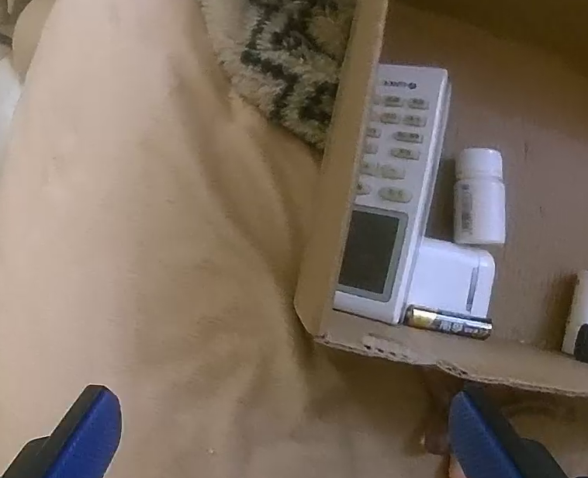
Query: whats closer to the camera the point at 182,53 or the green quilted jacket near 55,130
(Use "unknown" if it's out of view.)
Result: unknown
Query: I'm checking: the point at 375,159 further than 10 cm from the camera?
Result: Yes
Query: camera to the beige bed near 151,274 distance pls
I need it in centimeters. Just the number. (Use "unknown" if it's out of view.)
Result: 22.4
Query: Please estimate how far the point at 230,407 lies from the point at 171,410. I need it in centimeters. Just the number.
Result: 2.8
